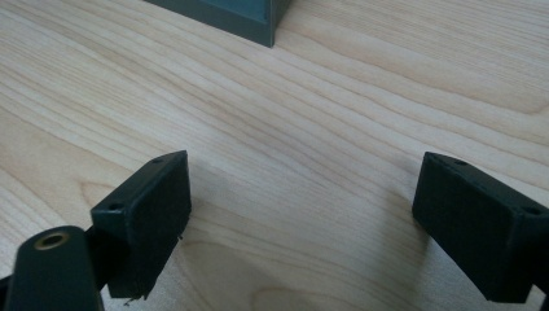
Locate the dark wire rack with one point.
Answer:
(233, 16)

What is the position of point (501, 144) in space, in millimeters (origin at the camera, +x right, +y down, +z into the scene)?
(92, -4, 112)

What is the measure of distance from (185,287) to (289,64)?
0.335ft

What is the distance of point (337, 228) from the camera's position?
0.098 metres

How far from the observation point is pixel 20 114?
12.1cm

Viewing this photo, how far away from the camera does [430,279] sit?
90mm

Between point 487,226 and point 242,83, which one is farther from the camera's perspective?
point 242,83

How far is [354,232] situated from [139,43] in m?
0.134

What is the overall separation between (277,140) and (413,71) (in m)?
0.073

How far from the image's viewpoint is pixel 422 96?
12.4cm

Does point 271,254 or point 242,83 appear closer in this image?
point 271,254

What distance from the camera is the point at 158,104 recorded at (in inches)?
4.84

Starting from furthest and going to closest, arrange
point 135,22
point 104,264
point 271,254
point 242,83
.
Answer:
1. point 135,22
2. point 242,83
3. point 271,254
4. point 104,264

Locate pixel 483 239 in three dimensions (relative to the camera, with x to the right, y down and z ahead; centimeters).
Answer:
(4.8, 1.9, 6.4)

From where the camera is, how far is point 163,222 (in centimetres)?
7.3

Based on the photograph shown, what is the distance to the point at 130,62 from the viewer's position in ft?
0.442

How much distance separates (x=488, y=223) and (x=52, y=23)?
0.674 feet

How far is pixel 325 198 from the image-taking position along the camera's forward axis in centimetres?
10.3
